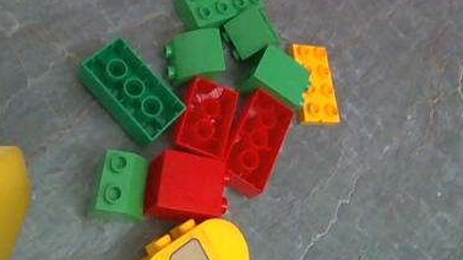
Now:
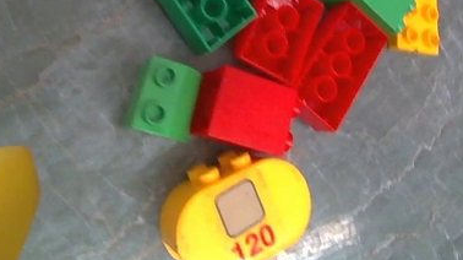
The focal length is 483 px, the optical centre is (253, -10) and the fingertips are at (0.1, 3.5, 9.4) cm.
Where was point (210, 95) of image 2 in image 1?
[156, 176]
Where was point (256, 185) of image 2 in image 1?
[201, 242]
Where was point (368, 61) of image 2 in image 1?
[280, 133]
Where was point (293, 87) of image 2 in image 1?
[222, 160]
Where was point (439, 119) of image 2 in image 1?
[351, 176]
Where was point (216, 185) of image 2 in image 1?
[169, 246]
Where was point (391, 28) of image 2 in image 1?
[295, 105]
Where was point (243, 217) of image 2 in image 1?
out of view
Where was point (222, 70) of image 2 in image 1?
[163, 154]
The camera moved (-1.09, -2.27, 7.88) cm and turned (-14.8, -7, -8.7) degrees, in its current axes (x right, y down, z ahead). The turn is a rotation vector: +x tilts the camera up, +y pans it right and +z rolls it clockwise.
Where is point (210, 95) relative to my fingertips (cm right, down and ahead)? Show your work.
Match in image 1: (156, 176)
Lens distortion: small
Corrected for the turn = (156, 176) rotated by (14.8, 7, 8.7) degrees = (204, 30)
Parallax in y = 30 - 95 = -65 px
Pixels from centre = 30 - (-10) = 40 px
Depth = (focal length * move down - pixels from centre * move ahead) / parallax = (483 * (-2.27) - 40 * 7.88) / (-65) = (-1096.41 - 315.2) / (-65) = -1411.61 / (-65) = 21.7 cm
Right of the camera = (x - centre x) * depth / focal length = (210 - 253) * 21.7 / 483 = -1.9 cm
Down from the camera = (y - centre y) * depth / focal length = (95 - (-10)) * 21.7 / 483 = 4.7 cm
From the fingertips = (right, down, depth) - fingertips = (-1.9, 4.7, 21.7) - (0.1, 3.5, 9.4) = (-2.0, 1.2, 12.3) cm
Is that point where the fingertips would close? no
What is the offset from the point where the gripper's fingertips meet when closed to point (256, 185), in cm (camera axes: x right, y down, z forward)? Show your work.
Match in image 1: (201, 242)
Lens distortion: small
Corrected for the turn = (201, 242) rotated by (14.8, 7, 8.7) degrees = (237, 93)
Parallax in y = 93 - 185 = -92 px
Pixels from centre = 93 - (-10) = 103 px
Depth = (focal length * move down - pixels from centre * move ahead) / parallax = (483 * (-2.27) - 103 * 7.88) / (-92) = (-1096.41 - 811.64) / (-92) = -1908.05 / (-92) = 20.7 cm
Right of the camera = (x - centre x) * depth / focal length = (256 - 253) * 20.7 / 483 = 0.1 cm
Down from the camera = (y - centre y) * depth / focal length = (185 - (-10)) * 20.7 / 483 = 8.4 cm
From the fingertips = (right, down, depth) - fingertips = (0.1, 8.4, 20.7) - (0.1, 3.5, 9.4) = (0.0, 4.9, 11.3) cm
Is that point where the fingertips would close? no
